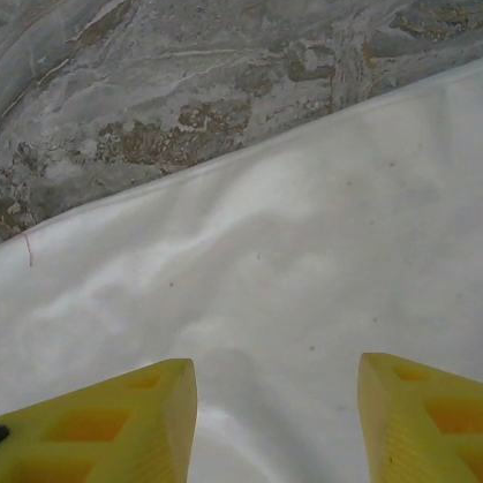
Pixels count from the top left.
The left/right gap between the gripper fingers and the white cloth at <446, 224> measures 7.4 centimeters to the right.
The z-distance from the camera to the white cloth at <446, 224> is 19.2 centimeters.
